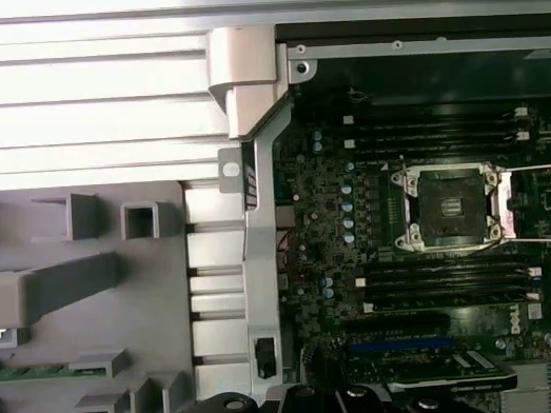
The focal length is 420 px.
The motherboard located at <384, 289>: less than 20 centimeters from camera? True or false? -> false
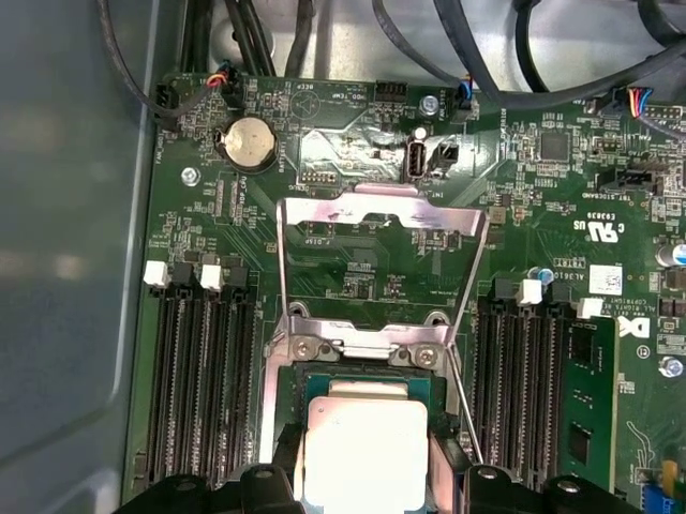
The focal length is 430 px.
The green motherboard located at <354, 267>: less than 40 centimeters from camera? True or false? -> true
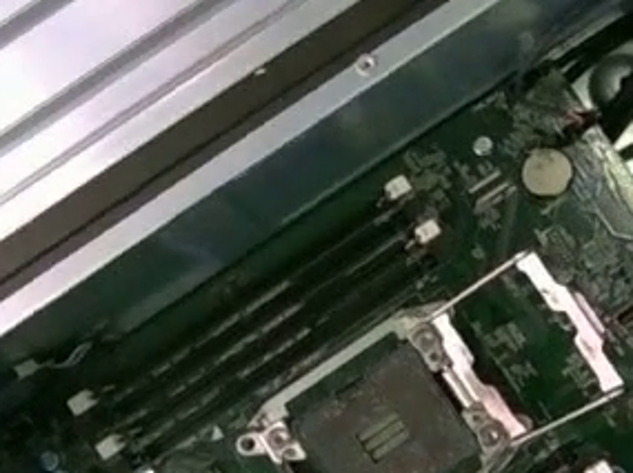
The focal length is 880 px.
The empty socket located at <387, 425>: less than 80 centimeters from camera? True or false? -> true
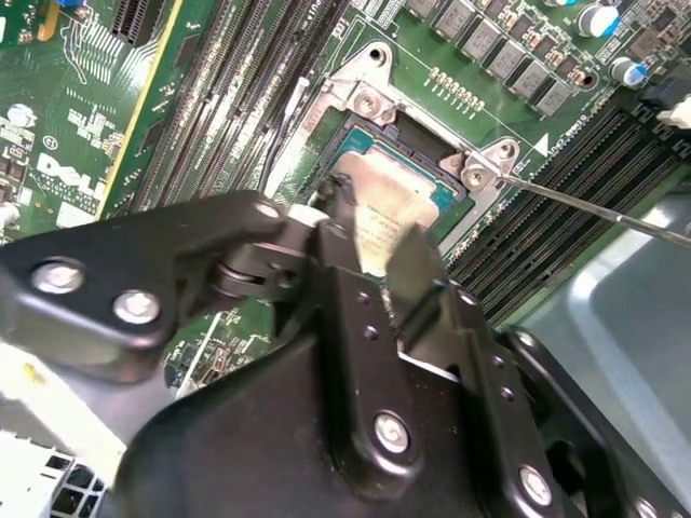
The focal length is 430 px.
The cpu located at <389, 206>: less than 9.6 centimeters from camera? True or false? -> false
